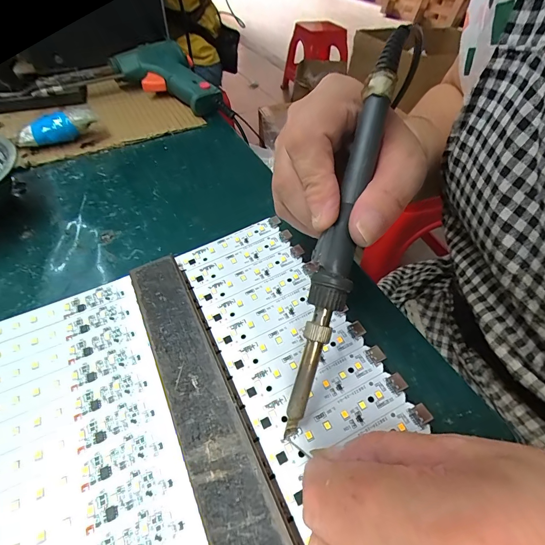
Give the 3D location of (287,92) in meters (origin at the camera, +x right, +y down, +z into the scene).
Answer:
(0.111, -1.305, 2.439)

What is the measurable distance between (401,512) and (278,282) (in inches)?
5.85

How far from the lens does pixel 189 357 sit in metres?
0.174

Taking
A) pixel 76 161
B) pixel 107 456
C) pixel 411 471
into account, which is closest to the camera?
pixel 411 471

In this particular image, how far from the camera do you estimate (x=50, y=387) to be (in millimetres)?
184

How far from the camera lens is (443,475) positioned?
0.286 feet

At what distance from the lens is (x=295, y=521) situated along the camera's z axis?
5.55 inches

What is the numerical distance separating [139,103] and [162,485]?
1.309ft

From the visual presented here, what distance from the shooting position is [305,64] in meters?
2.102

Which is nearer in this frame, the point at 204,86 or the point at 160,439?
the point at 160,439

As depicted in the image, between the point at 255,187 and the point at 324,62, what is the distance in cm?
243.7

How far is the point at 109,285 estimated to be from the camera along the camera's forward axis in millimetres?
227

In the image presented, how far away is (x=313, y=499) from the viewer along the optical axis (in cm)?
10.0

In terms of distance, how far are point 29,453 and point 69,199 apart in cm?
20.8

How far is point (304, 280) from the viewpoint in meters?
0.217

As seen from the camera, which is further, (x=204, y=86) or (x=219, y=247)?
(x=204, y=86)

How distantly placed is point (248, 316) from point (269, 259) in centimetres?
4.6

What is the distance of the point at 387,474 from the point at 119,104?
45.0cm

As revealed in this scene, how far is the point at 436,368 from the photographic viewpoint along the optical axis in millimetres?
194

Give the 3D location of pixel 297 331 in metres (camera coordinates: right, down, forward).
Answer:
(0.015, 0.034, 0.196)

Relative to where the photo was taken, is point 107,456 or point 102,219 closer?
point 107,456

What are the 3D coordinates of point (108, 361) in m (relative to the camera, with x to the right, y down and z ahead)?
(-0.094, 0.051, 0.193)

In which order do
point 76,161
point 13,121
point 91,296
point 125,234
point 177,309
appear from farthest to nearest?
point 13,121 > point 76,161 > point 125,234 > point 91,296 > point 177,309
